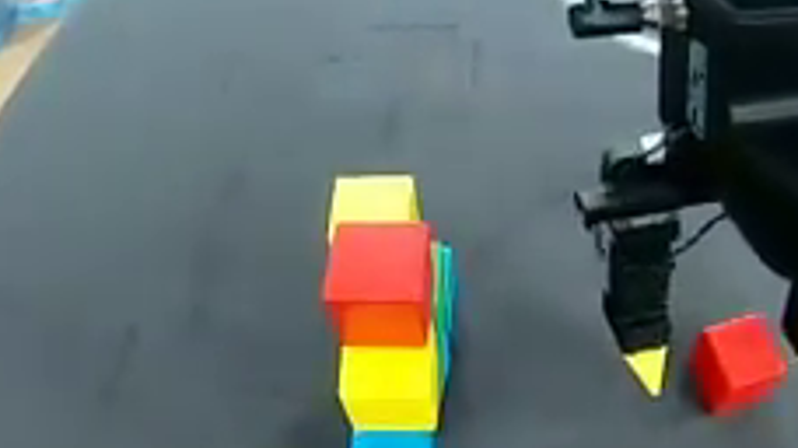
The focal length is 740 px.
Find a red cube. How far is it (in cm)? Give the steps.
Location: (379, 292)
Edges: (378, 225), (378, 344)
Size in the image = 344 - 225 = 119 px
True size ≈ 3.8 cm
Distance = focal length * true size / size in the image = 740 * 3.8 / 119 = 23.6 cm
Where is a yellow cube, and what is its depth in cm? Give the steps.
Location: (386, 383)
Edges: (341, 381), (439, 381)
Size in the image = 439 - 341 = 98 px
True size ≈ 3.2 cm
Distance = focal length * true size / size in the image = 740 * 3.2 / 98 = 24.2 cm
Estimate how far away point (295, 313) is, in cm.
36.1
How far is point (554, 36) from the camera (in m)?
0.454
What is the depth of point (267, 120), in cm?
43.7
